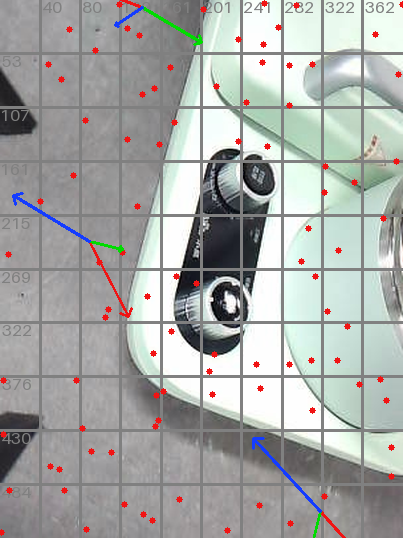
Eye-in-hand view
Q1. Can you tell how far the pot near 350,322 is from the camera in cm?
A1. 33.4

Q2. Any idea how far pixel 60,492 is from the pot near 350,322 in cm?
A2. 18.7

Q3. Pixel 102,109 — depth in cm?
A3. 40.4

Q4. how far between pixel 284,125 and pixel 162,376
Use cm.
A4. 18.2

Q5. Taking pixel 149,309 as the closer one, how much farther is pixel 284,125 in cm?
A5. 6.4

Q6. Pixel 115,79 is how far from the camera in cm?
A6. 41.5

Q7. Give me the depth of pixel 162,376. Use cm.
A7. 32.9

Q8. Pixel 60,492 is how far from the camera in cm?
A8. 33.1

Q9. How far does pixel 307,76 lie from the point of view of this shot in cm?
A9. 38.4

